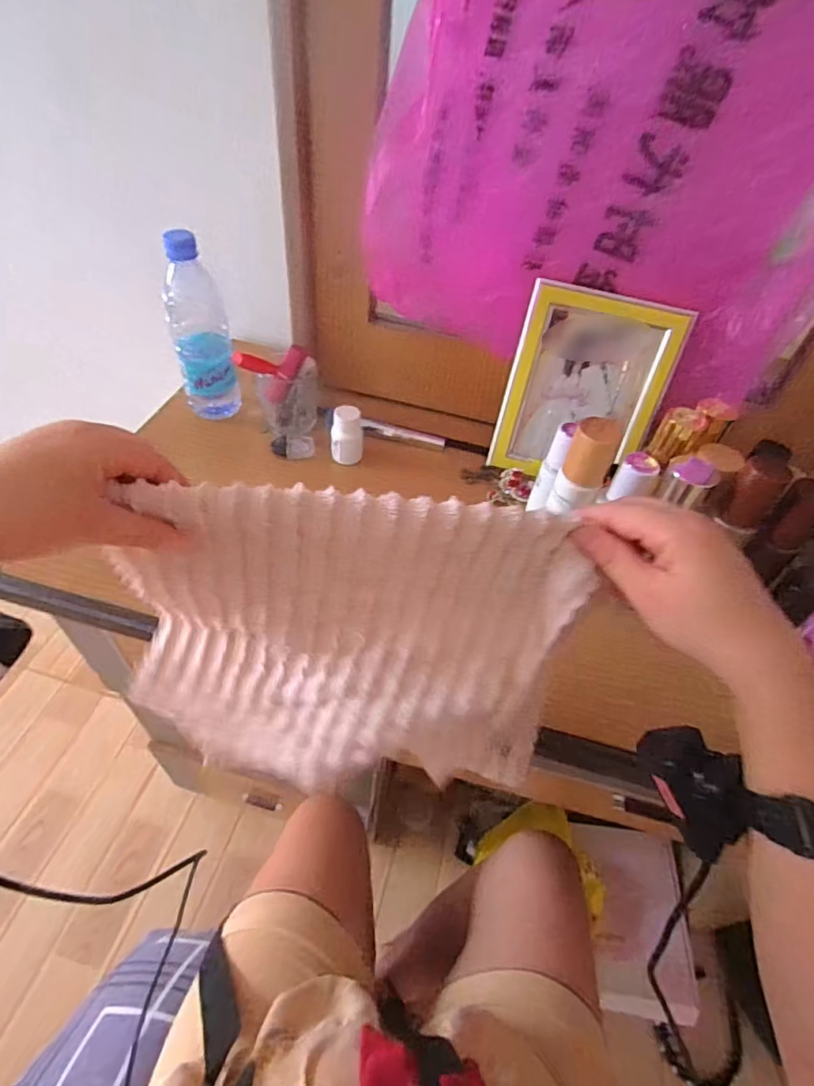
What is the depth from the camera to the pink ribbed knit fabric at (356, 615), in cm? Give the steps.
Edge pixels: (109, 556), (600, 584)
Physical size parallel to the image plane ≈ 31.1 cm
Size in the image = √((600 − 109)² + (584 − 556)²) = 492 px
Focal length ≈ 530 px
Distance from the camera = focal length × physical size ÷ size in the image = 530 × 31.1 ÷ 492 = 33.5 cm
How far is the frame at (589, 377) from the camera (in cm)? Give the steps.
Edge pixels: (585, 288), (534, 475)
Physical size parallel to the image plane ≈ 22.5 cm
Size in the image = √((585 − 534)² + (475 − 288)²) = 194 px
Distance from the camera = focal length × physical size ÷ size in the image = 530 × 22.5 ÷ 194 = 61.5 cm
